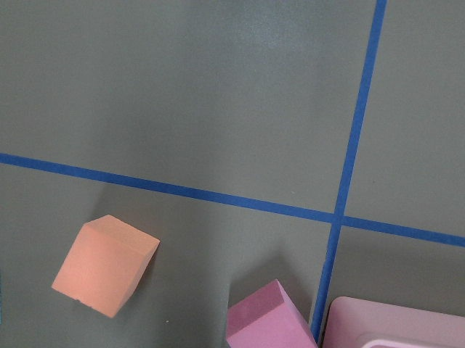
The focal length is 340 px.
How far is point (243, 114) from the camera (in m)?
0.333
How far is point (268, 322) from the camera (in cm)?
28.4
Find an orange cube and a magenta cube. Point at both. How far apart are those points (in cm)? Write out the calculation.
Orange cube: at (110, 254), depth ≈ 28.4 cm
Magenta cube: at (265, 320), depth ≈ 28.4 cm
Offset in the image plane ≈ 14.3 cm
Depth offset = 28.4 - 28.4 = 0.0 cm
Distance = sqrt(offset in the image plane^2 + depth offset^2) = sqrt(14.3^2 + 0.0^2) = 14.3 cm
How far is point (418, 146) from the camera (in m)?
0.332
